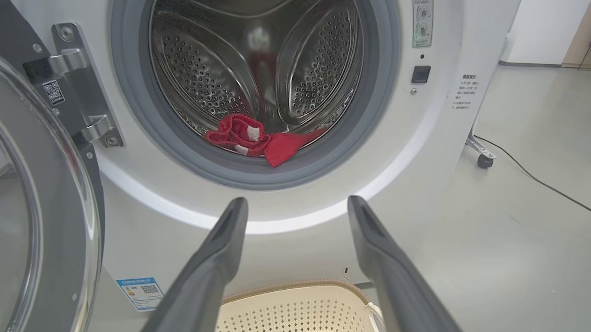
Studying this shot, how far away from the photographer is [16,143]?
0.171 meters

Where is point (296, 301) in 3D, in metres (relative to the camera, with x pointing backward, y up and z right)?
(-0.425, -0.222, 0.002)

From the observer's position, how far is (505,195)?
2.790 feet

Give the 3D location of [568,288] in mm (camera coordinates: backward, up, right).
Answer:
(-560, -282, 624)

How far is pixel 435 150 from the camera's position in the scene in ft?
1.190

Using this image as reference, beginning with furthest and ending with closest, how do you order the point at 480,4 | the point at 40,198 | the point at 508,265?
the point at 508,265, the point at 480,4, the point at 40,198

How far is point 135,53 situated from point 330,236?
37.2 cm

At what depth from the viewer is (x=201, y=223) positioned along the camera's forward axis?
0.386 m

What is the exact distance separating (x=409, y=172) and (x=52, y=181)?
40.3 cm

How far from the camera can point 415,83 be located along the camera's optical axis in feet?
1.051

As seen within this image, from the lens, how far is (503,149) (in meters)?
1.111

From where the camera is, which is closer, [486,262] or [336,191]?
[336,191]

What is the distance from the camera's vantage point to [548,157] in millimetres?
1062

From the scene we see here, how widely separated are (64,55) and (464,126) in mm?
470

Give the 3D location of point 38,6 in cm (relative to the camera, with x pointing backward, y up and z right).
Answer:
(-21.7, 15.0, -24.1)

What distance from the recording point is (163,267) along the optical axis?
1.393ft

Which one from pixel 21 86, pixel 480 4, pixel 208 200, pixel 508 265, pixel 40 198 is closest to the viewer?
pixel 21 86

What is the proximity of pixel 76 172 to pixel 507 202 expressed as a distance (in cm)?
106.2

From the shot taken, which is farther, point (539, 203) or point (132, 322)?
point (539, 203)

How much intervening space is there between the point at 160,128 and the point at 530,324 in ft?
2.477

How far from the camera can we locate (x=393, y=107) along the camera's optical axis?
33.7 cm

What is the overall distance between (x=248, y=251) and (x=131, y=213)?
0.184 meters

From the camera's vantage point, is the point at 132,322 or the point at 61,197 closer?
the point at 61,197
